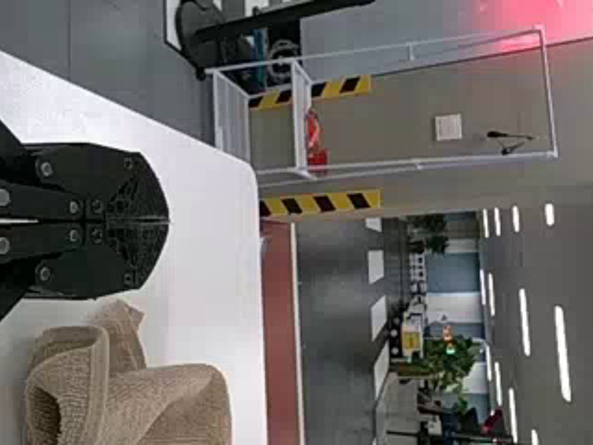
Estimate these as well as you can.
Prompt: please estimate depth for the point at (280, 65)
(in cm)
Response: 242.1

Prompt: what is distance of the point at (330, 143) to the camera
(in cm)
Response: 223.0

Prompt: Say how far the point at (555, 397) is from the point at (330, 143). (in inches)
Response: 239.8

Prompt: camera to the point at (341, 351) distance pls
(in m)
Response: 4.522

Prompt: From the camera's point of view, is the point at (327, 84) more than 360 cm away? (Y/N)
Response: N

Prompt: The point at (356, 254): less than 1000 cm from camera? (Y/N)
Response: Y

